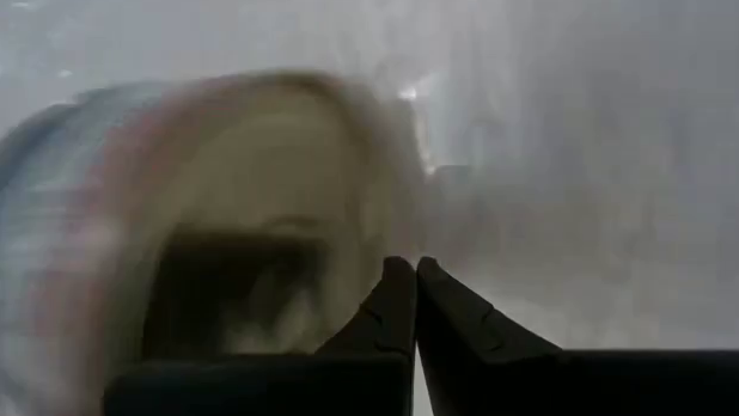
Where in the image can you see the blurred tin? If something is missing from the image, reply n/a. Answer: (194, 232)
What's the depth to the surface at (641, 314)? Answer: 10.2 centimeters
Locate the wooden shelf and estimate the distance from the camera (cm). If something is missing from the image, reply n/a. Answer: n/a
